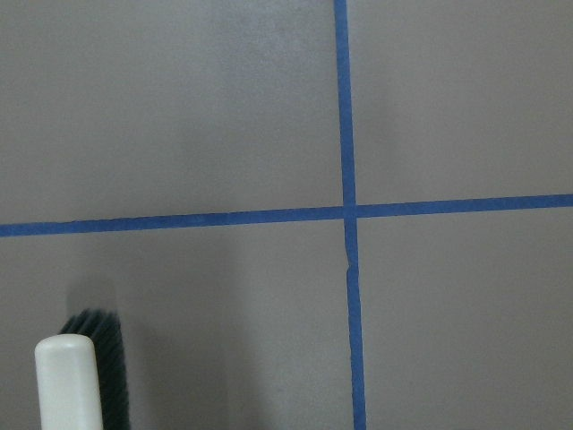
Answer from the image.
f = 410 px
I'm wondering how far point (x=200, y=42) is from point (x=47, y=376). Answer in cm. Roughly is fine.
roughly 26 centimeters
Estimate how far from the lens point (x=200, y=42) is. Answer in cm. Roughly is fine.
roughly 32 centimeters
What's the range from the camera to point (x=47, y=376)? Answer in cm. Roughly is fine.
roughly 27 centimeters
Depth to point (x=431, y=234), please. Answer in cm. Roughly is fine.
roughly 33 centimeters
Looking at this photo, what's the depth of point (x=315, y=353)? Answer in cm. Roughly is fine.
roughly 33 centimeters
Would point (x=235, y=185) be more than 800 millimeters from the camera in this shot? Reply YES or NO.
NO
